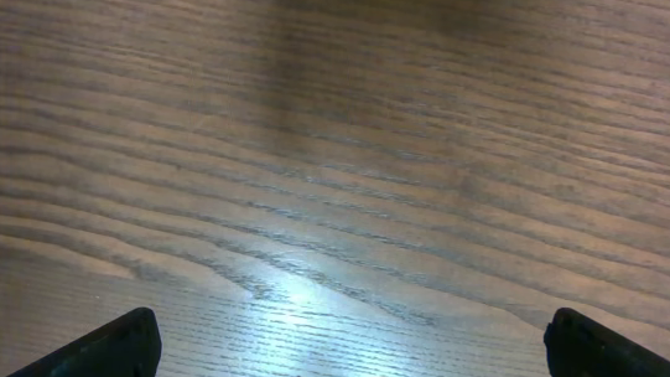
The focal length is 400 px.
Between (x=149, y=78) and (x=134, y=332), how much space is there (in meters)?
0.141

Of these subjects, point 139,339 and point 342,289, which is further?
point 342,289

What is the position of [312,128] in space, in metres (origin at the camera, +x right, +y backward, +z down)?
(-0.010, -0.193, -0.029)

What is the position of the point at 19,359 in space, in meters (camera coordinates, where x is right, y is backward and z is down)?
(-0.167, -0.216, 0.090)

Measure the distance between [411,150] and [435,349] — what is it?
0.102 m

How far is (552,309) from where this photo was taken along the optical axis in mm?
199

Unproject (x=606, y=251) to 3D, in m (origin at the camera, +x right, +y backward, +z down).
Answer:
(0.135, -0.193, 0.031)

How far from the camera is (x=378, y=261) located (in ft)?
0.656

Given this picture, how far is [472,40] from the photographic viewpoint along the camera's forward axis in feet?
0.605

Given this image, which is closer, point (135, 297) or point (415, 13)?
point (415, 13)

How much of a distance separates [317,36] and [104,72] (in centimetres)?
10.3

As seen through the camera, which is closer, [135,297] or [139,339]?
[139,339]

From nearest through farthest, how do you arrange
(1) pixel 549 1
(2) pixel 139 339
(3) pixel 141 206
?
(2) pixel 139 339 → (1) pixel 549 1 → (3) pixel 141 206

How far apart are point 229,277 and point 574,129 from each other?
0.183m

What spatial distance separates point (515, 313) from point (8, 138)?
267 millimetres

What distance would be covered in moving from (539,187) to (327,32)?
125 millimetres

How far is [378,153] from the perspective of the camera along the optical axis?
19.3 centimetres

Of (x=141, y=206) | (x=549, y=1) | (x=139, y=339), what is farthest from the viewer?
(x=141, y=206)

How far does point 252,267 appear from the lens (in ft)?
0.667

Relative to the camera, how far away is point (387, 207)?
19.6 cm

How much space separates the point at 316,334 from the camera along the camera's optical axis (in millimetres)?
206

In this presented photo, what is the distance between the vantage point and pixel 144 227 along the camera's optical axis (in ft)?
0.668

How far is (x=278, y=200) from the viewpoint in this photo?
0.198 metres
